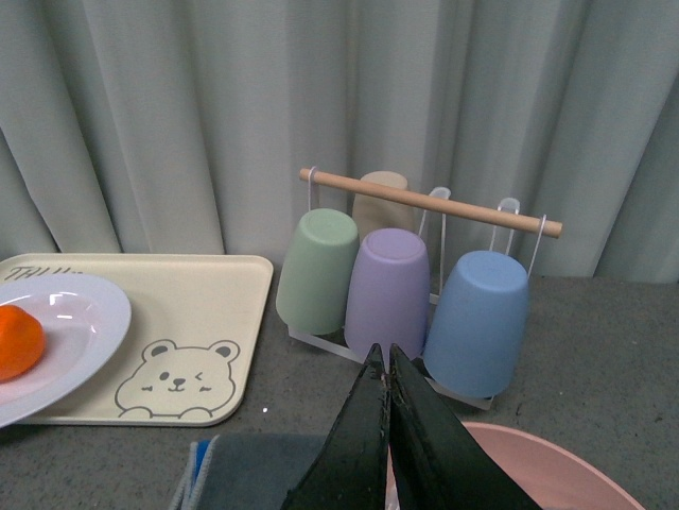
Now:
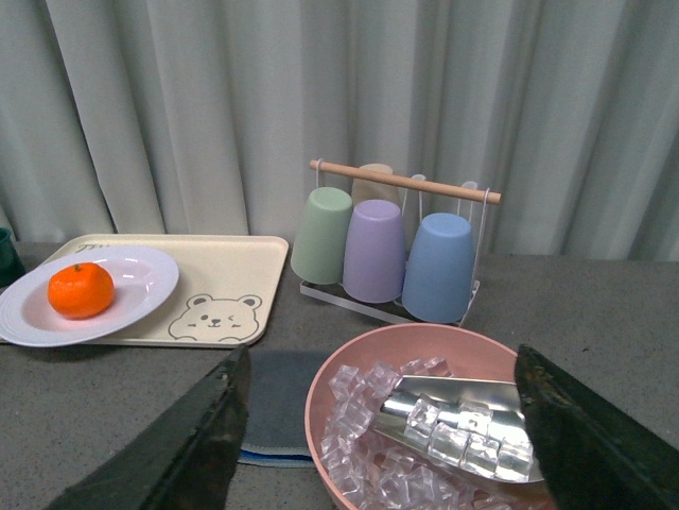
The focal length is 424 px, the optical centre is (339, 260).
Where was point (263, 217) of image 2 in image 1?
[241, 230]
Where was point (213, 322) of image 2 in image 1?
[176, 383]
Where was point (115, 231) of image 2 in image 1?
[56, 248]
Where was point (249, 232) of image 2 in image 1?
[224, 248]
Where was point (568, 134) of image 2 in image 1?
[624, 133]
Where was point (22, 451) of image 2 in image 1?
out of view
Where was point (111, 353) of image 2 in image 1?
[34, 436]
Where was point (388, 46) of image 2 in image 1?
[401, 16]
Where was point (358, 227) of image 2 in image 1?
[366, 270]
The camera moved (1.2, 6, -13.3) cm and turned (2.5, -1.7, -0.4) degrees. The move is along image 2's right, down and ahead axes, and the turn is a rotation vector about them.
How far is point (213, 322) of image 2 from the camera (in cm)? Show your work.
Same point in image 1: (176, 383)
Lens distortion: small
With the camera's turn undone = (176, 383) rotated by (-2.5, 1.7, 0.4) degrees = (187, 401)
Disparity in y = 401 - 322 = 79 px
Pixels from centre = 401 - 260 = 141 px
Depth = (focal length * move down - pixels from centre * move ahead) / disparity = (424 * 6 - 141 * (-13.3)) / 79 = (2544 - (-1875.3)) / 79 = 4419.3 / 79 = 55.9 cm
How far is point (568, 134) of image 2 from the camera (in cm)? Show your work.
Same point in image 1: (624, 133)
Lens distortion: small
With the camera's turn undone = (624, 133) rotated by (-2.5, 1.7, 0.4) degrees = (640, 153)
Disparity in x = 640 - 568 = 72 px
Pixels from centre = 640 - 339 = 301 px
Depth = (focal length * move right - pixels from centre * move ahead) / disparity = (424 * 1.2 - 301 * (-13.3)) / 72 = (508.8 - (-4003.3)) / 72 = 4512.1 / 72 = 62.7 cm
